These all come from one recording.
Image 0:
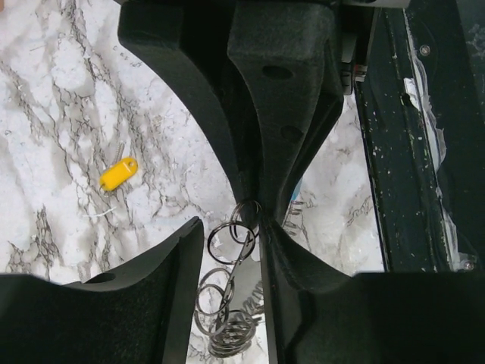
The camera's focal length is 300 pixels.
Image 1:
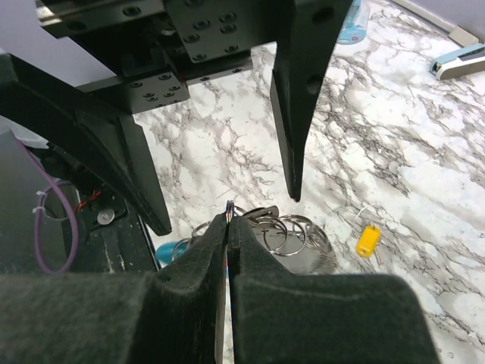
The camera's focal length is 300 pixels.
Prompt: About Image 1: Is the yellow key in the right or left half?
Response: right

